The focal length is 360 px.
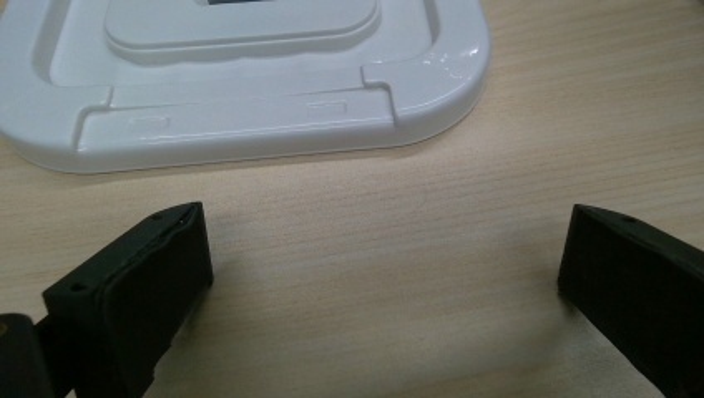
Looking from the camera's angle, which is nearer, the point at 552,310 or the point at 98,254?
the point at 98,254

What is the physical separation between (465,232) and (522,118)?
0.049 meters

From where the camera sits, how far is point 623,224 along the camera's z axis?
0.071 meters

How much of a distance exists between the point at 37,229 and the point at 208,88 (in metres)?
0.067

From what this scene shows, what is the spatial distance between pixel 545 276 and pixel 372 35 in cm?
10.0

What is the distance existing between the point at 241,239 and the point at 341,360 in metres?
0.044

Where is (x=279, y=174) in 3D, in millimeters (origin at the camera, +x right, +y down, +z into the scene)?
(-23, -8, 115)

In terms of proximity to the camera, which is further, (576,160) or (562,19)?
(562,19)

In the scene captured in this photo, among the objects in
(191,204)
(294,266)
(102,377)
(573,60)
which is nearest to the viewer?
(102,377)

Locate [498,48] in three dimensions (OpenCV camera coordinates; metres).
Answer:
(0.057, -0.058, 0.138)

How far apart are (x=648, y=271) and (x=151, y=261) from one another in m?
0.090

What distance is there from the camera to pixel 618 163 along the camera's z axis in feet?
0.383

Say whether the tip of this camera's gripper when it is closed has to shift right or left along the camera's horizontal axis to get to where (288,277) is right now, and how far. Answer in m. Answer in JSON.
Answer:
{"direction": "left", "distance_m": 0.028}

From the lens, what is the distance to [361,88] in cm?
11.6

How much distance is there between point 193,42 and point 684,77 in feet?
0.585

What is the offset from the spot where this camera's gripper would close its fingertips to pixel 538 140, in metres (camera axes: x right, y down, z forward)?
(0.053, -0.027, 0.007)

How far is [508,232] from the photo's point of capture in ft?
0.350

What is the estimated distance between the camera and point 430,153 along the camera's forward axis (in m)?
0.118

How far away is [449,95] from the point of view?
11.4 centimetres

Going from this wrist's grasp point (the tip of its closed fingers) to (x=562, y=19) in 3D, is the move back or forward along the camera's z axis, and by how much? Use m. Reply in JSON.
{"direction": "forward", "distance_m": 0.032}

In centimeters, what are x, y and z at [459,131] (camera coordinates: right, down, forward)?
(3.6, -2.3, 12.2)

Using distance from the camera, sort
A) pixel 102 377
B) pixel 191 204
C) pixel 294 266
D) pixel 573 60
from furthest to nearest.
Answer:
pixel 573 60, pixel 294 266, pixel 191 204, pixel 102 377

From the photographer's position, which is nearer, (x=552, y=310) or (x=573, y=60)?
(x=552, y=310)

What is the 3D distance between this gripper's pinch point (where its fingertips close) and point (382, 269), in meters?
0.017

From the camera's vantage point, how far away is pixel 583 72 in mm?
133

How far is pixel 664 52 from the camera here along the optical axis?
13.7 centimetres

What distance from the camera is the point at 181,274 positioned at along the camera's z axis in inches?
2.93
